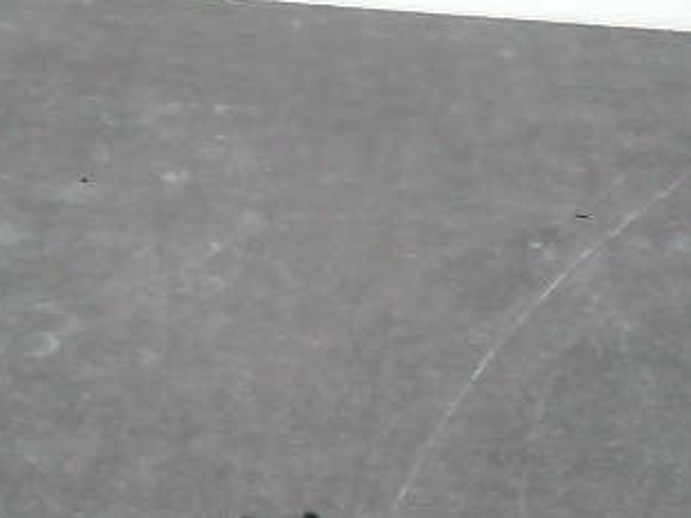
| the spot at pixel x=385, y=267 depth (from camera) | 0.407m |
| range the spot at pixel x=385, y=267 to the spot at pixel x=212, y=319 | 0.081m |
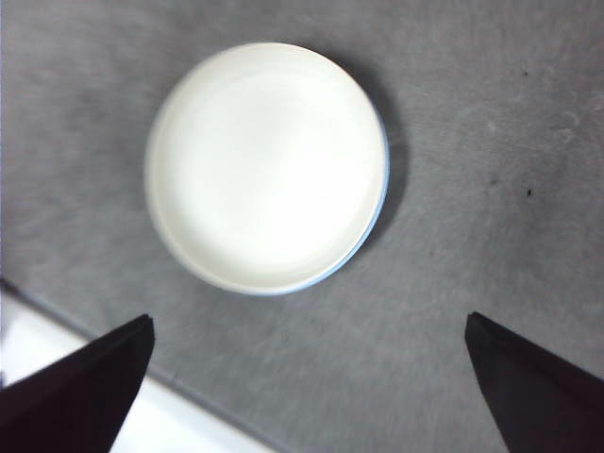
| the spot at pixel x=172, y=327 depth (from camera) | 0.394m |
| range the spot at pixel x=172, y=327 to the spot at pixel x=165, y=17 | 0.309m |
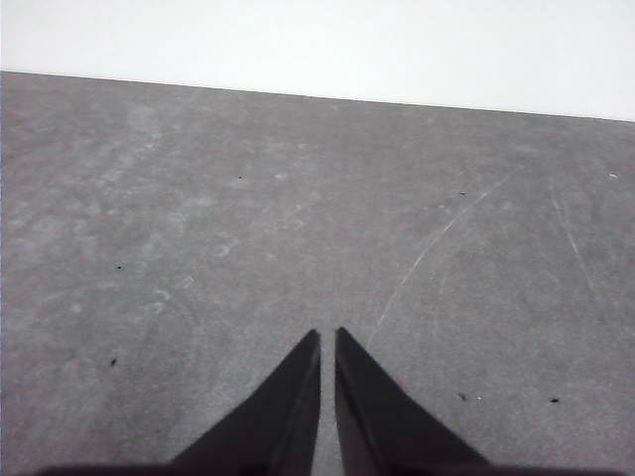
| the spot at pixel x=94, y=243 depth (from camera) | 0.339m |
| range the spot at pixel x=343, y=33 to the spot at pixel x=218, y=20 | 0.175m |
